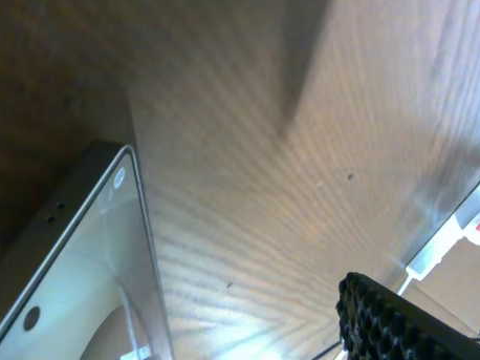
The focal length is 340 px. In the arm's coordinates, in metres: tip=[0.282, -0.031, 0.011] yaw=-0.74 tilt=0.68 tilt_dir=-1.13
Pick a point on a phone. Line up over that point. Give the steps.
Phone: pixel (67, 282)
Going straight down, the gripper lands at: (153, 235)
Gap right in the image ≈ -0.029 m
Gap up in the image ≈ 0.011 m (measured in the arm's xy plane; from this camera angle, the point appears below the landing spot)
Image right, in the arm's axes = (cos(yaw), sin(yaw)) = (cos(-0.74), sin(-0.74)) = (0.738, -0.674)
Image up, in the arm's axes = (-sin(yaw), cos(yaw)) = (0.674, 0.738)
Move = gap right * image right + gap up * image up = -0.029 * (0.738, -0.674) + 0.011 * (0.674, 0.738) = (-0.014, 0.028) m
Goal = tip + move = (0.282, -0.031) + (-0.014, 0.028) = (0.268, -0.003) m
Length of the move = sqrt((-0.014)^2 + 0.028^2) = 0.031 m
Lined up before moving (within 0.02 m)? 0.031 >= 0.02, so no
